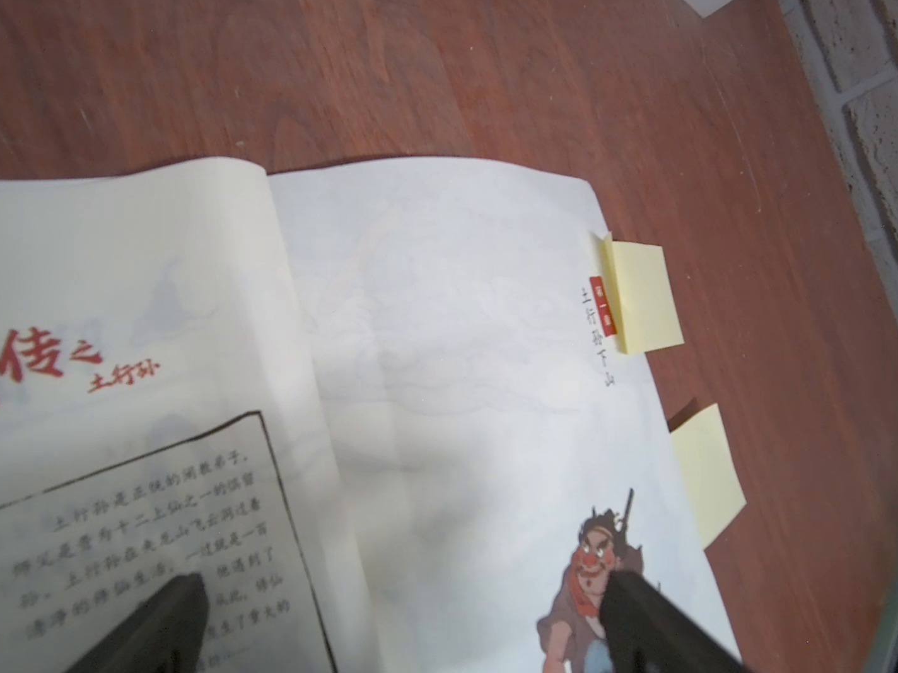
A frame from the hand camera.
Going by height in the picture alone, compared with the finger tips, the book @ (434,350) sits higher.
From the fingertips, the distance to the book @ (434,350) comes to 6.4 cm.
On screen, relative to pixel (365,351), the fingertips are lower.
